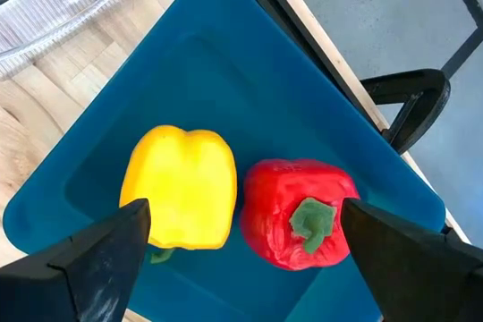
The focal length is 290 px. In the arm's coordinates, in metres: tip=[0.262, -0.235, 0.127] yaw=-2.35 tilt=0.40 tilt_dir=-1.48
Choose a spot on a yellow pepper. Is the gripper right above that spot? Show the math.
Yellow pepper: at (181, 171)
Spot straight below the gripper: (211, 190)
Gap right in the image ≈ -0.018 m
Gap up in the image ≈ 0.012 m
Image right, in the arm's axes = (cos(yaw), sin(yaw)) = (cos(-2.35), sin(-2.35)) = (-0.703, -0.711)
Image up, in the arm's axes = (-sin(yaw), cos(yaw)) = (0.711, -0.703)
Move = gap right × image right + gap up × image up = -0.018 × (-0.703, -0.711) + 0.012 × (0.711, -0.703) = (0.021, 0.004) m
New position = tip + move = (0.262, -0.235) + (0.021, 0.004) = (0.283, -0.231) m
Distance to move = √(0.021² + 0.004²) = 0.021 m
Lined up (within 0.02 m)? 0.021 ≥ 0.02, so no
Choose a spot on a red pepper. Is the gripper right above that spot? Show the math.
Red pepper: at (296, 190)
Spot straight below the gripper: (211, 190)
Gap right in the image ≈ 0.056 m
Gap up in the image ≈ -0.002 m
Image right, in the arm's axes = (cos(yaw), sin(yaw)) = (cos(-2.35), sin(-2.35)) = (-0.703, -0.711)
Image up, in the arm's axes = (-sin(yaw), cos(yaw)) = (0.711, -0.703)
Move = gap right × image right + gap up × image up = 0.056 × (-0.703, -0.711) + (-0.002) × (0.711, -0.703) = (-0.041, -0.038) m
New position = tip + move = (0.262, -0.235) + (-0.041, -0.038) = (0.221, -0.273) m
Distance to move = √((-0.041)² + (-0.038)²) = 0.056 m
Lined up (within 0.02 m)? 0.056 ≥ 0.02, so no
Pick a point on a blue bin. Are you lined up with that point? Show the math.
Blue bin: at (216, 75)
Spot straight below the gripper: (211, 190)
Gap right in the image ≈ 0.020 m
Gap up in the image ≈ 0.082 m
Image right, in the arm's axes = (cos(yaw), sin(yaw)) = (cos(-2.35), sin(-2.35)) = (-0.703, -0.711)
Image up, in the arm's axes = (-sin(yaw), cos(yaw)) = (0.711, -0.703)
Move = gap right × image right + gap up × image up = 0.020 × (-0.703, -0.711) + 0.082 × (0.711, -0.703) = (0.044, -0.072) m
New position = tip + move = (0.262, -0.235) + (0.044, -0.072) = (0.306, -0.307) m
Distance to move = √(0.044² + (-0.072)²) = 0.084 m
Lined up (within 0.02 m)? 0.084 ≥ 0.02, so no
